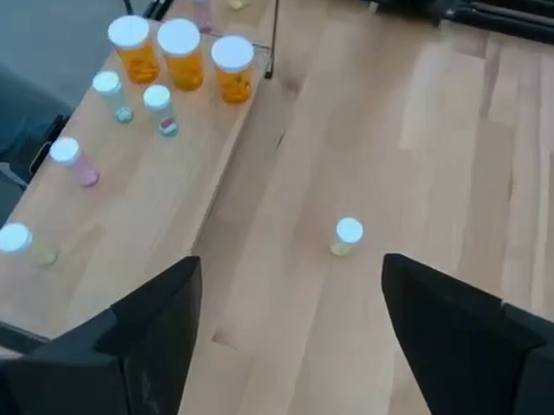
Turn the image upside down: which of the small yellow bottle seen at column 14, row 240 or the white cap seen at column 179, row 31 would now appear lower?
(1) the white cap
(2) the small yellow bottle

1

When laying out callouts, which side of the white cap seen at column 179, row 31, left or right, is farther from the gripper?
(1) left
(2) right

1

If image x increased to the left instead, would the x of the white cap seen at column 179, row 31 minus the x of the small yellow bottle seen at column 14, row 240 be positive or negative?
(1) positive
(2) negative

2

